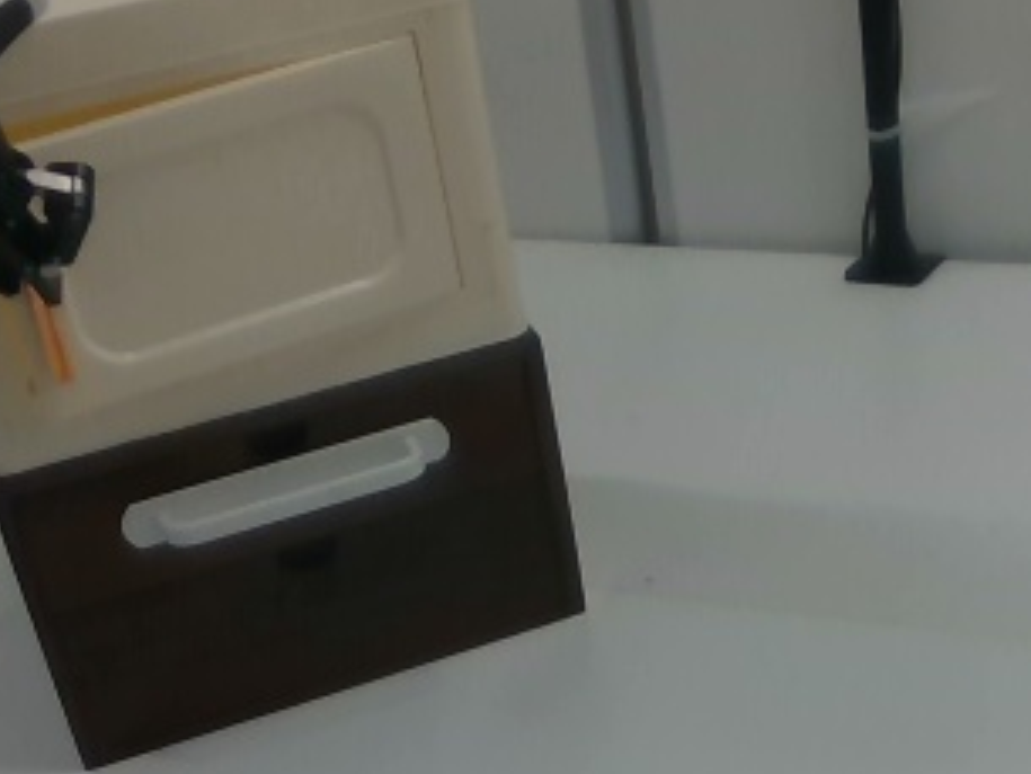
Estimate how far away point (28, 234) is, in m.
1.08
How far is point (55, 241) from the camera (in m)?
1.05
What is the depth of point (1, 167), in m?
1.00
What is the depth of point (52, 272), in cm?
109.5
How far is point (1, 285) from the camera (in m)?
1.10
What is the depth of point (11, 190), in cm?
101.2
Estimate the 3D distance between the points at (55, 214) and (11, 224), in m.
0.03
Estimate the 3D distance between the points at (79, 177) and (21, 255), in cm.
6.2
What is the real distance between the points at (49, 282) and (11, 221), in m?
0.07
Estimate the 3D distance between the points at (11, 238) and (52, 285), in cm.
6.3
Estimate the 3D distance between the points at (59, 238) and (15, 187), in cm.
4.5
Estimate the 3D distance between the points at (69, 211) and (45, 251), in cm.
5.3
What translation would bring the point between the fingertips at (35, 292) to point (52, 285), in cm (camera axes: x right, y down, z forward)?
1.4, 0.0, -1.8
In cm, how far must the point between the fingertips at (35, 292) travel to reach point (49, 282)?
2.5
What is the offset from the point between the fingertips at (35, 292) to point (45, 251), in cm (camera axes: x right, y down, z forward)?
2.1, -1.1, -5.1
